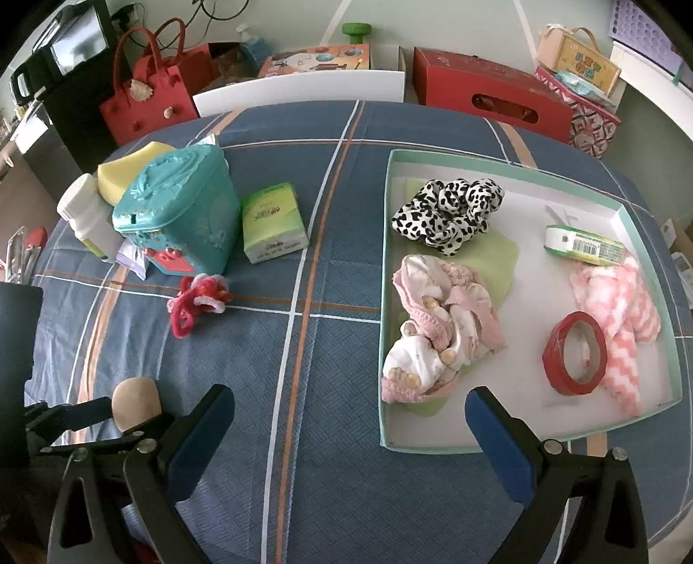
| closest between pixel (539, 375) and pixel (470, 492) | Pixel (470, 492) |
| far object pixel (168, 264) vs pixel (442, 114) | Pixel (442, 114) |
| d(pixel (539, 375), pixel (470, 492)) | 9.0 cm |
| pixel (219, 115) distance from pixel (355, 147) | 29.4 cm |
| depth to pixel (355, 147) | 28.6 cm |
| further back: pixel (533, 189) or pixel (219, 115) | Pixel (219, 115) |
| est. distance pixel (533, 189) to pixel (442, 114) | 19.5 cm |
